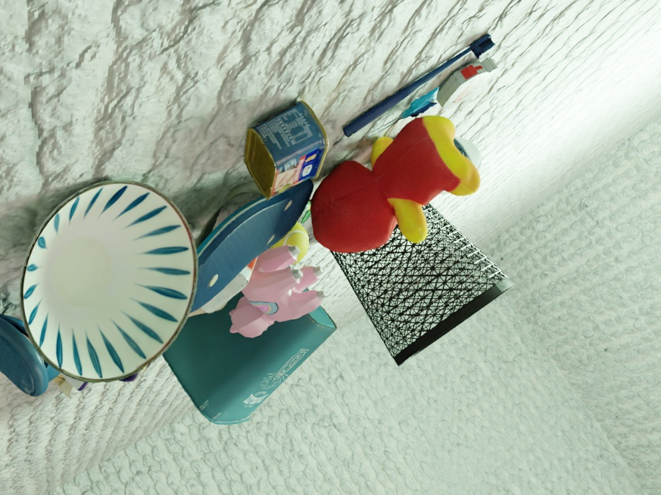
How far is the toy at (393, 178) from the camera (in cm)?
85.7
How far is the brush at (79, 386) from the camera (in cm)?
94.7
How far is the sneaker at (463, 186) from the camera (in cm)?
98.0
